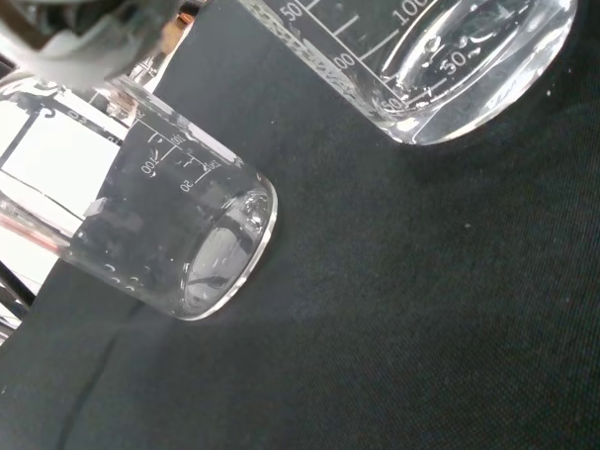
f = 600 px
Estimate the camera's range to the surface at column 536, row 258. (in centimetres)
The surface at column 536, row 258 sits about 11.9 centimetres away.
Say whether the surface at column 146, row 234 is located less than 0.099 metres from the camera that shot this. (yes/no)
no
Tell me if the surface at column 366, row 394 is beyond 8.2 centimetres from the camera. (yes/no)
yes
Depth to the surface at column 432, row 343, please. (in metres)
That's 0.127 metres.
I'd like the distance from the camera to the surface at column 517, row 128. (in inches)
5.7 inches or so.
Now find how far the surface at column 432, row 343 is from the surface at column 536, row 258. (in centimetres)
They're about 2.7 centimetres apart.
